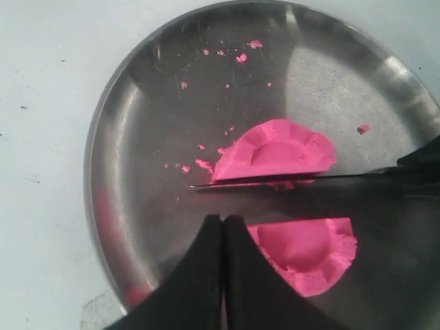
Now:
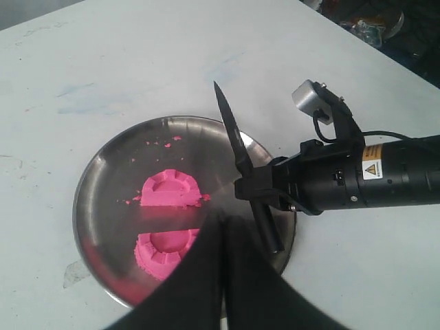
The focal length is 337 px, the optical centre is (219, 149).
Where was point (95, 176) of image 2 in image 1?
[119, 116]
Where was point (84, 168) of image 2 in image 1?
[98, 101]
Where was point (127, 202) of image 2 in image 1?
[185, 169]
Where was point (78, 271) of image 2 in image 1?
[108, 314]
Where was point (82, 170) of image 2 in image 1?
[90, 104]
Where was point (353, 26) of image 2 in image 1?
out of view
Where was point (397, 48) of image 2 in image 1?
out of view
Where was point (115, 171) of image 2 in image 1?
[155, 107]
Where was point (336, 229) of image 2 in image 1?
out of view
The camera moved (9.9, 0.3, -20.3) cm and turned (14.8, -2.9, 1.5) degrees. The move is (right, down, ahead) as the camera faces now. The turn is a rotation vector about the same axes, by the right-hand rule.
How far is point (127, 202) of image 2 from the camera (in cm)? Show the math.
Match in image 1: (185, 169)
Lens distortion: small
Corrected for the turn = (185, 169) rotated by (-14.8, 2.9, -1.5) degrees = (203, 260)
Shift in x = 203 - 127 = 76 px
Pixels from centre = 203 - 219 = -16 px
Depth = (focal length · move right - pixels from centre · move ahead) / shift = (337 · 9.9 - (-16) · (-20.3)) / 76 = (3336.3 - 324.8) / 76 = 3011.5 / 76 = 39.6 cm
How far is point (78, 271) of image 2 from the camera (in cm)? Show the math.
Match in image 1: (108, 314)
Lens distortion: small
Corrected for the turn = (108, 314) rotated by (-14.8, 2.9, -1.5) degrees = (114, 440)
Shift in y = 440 - 271 = 169 px
Pixels from centre = 440 - 149 = 291 px
Depth = (focal length · move down - pixels from centre · move ahead) / shift = (337 · 0.3 - 291 · (-20.3)) / 169 = (101.1 - (-5907.3)) / 169 = 6008.4 / 169 = 35.6 cm
